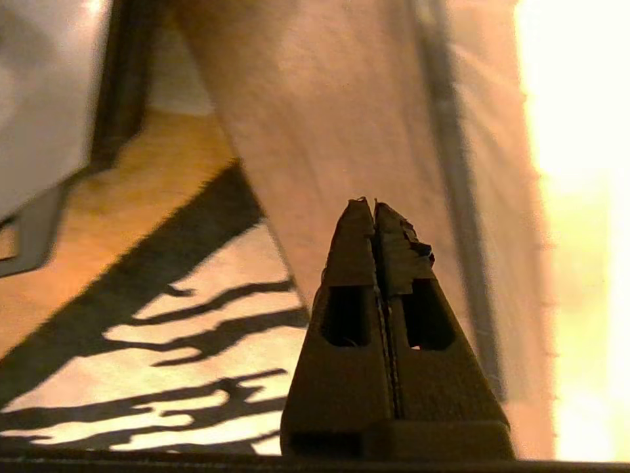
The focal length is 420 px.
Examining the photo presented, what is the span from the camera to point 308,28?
0.481 meters

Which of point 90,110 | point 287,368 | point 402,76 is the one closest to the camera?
point 90,110

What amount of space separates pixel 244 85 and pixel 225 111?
0.134 ft

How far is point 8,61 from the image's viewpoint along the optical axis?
29.0cm

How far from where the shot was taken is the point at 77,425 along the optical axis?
0.875 m

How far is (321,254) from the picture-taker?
617 mm

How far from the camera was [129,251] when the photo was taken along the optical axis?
65.2cm

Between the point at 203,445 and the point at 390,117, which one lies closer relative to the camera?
the point at 390,117

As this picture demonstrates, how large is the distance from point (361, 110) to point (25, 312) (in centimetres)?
66.4

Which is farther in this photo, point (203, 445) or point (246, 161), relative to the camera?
point (203, 445)

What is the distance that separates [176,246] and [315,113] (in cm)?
28.8

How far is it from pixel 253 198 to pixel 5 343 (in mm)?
574

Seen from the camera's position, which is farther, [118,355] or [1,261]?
[118,355]

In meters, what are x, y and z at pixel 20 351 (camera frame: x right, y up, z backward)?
(-0.540, -0.212, -0.792)

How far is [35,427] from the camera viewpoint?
89.8cm

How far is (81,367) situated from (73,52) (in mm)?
680

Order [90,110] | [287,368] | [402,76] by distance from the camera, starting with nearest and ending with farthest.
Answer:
[90,110]
[402,76]
[287,368]

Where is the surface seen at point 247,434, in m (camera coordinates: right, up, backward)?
(-0.131, -0.387, -0.829)

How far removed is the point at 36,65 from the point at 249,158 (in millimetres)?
292

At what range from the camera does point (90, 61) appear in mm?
285

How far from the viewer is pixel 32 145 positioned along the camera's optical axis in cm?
32.3

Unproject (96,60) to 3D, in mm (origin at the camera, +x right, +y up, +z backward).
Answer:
(-144, 117, -284)

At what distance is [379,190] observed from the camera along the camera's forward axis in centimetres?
56.2
